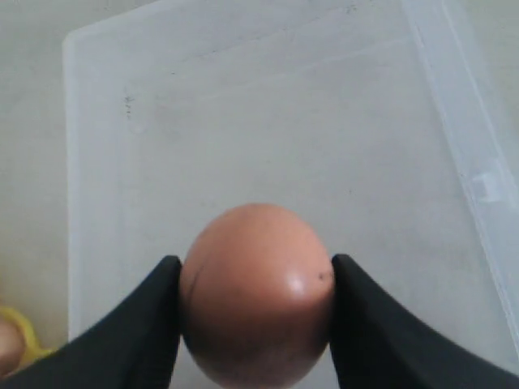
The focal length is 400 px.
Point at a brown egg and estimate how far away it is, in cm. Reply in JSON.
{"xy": [256, 275], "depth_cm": 9.4}
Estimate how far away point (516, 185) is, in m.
0.242
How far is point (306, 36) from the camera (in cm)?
30.4
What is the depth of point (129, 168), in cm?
31.5
